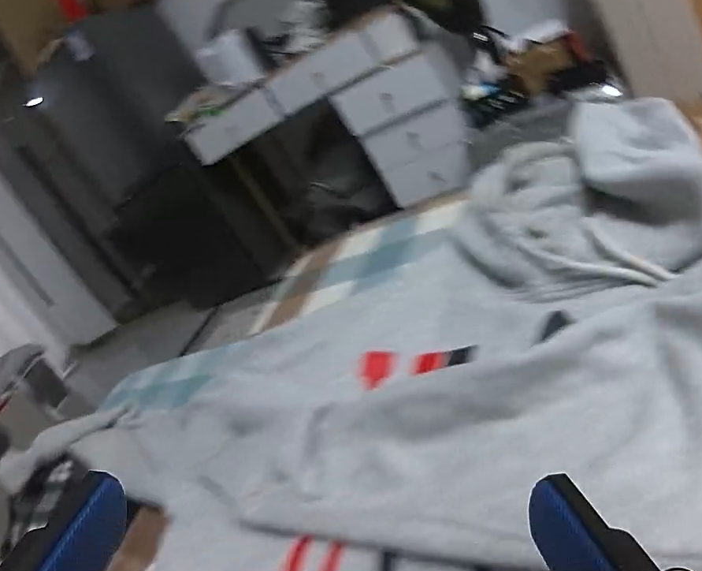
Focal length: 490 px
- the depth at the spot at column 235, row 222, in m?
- 1.86 m.
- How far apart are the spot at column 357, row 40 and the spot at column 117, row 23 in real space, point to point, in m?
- 1.04 m.
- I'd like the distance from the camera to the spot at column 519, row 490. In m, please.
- 0.22 m.
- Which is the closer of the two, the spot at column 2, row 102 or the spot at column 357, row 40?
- The spot at column 357, row 40.
